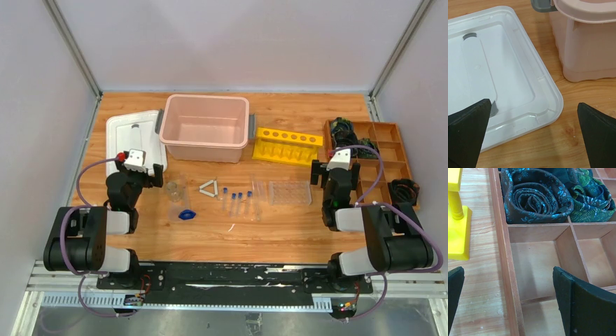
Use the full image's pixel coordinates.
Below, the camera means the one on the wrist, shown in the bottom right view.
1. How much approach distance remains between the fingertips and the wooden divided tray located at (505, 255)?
20mm.
